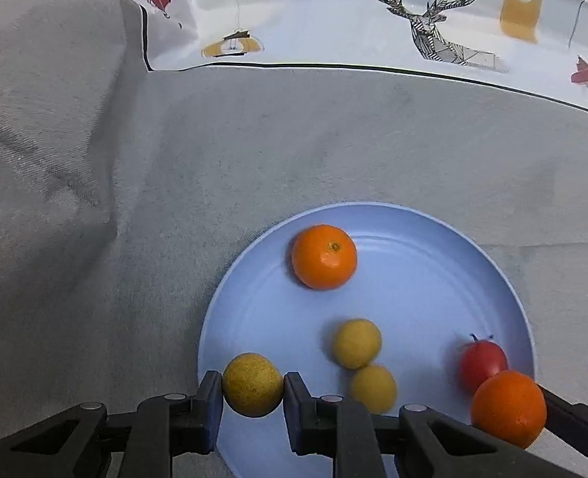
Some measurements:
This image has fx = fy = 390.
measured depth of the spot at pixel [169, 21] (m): 0.35
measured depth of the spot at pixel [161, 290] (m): 0.23
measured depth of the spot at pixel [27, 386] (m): 0.15
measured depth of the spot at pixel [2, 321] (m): 0.13
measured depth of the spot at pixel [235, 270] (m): 0.22
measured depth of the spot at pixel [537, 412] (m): 0.13
